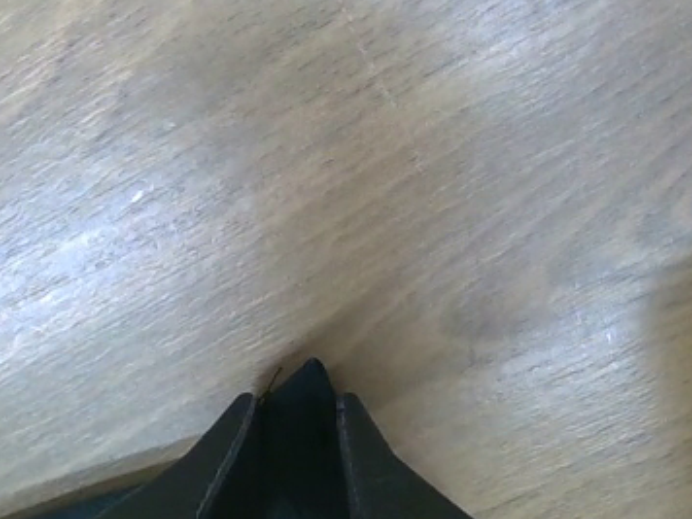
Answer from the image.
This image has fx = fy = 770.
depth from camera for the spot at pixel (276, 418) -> Roughly 14.9 centimeters from the viewpoint.
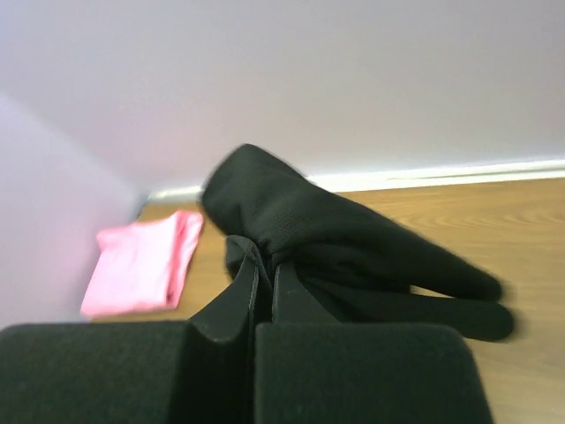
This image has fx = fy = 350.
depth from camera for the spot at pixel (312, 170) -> Roughly 64.6 centimeters from the viewpoint.
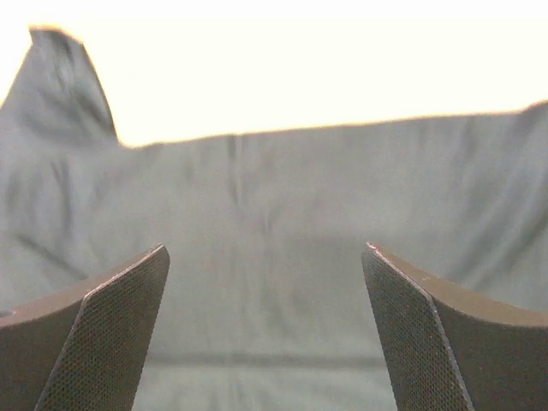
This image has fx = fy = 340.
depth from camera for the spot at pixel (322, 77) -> Roughly 27.4 centimeters from the viewpoint.
